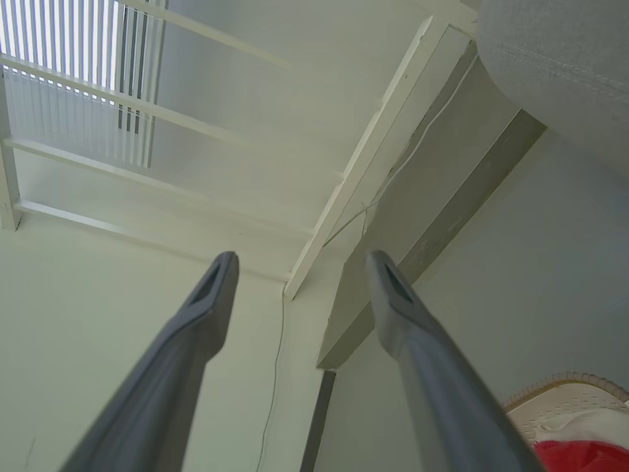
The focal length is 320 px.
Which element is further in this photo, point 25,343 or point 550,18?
point 25,343

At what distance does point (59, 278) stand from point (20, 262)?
111 millimetres

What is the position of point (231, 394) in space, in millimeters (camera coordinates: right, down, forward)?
(-258, 497, 984)

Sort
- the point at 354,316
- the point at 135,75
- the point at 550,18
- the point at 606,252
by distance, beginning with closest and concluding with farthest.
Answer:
the point at 550,18 → the point at 606,252 → the point at 135,75 → the point at 354,316

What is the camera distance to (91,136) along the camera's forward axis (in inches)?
32.70

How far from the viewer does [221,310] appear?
88 millimetres

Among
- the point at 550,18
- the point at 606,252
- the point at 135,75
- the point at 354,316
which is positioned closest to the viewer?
the point at 550,18

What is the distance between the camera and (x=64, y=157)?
2.346 feet

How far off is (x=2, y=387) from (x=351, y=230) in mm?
1112

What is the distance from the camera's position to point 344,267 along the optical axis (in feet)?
3.682

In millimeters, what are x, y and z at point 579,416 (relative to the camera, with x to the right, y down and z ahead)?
(300, 204, 372)

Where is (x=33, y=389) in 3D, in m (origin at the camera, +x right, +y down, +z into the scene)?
(-0.764, 0.420, 0.797)

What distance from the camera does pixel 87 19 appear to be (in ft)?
2.012

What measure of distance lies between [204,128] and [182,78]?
0.838 ft

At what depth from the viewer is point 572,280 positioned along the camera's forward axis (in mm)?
487

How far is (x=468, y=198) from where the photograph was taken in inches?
27.26

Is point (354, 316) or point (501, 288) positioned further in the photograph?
point (354, 316)

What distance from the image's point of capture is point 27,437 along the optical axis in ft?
2.570

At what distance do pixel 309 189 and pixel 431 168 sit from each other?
410 mm

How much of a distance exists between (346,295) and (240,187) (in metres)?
0.492

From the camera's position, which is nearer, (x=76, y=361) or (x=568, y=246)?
(x=568, y=246)

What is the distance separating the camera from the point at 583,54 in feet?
0.698

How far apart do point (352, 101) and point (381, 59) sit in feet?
0.419
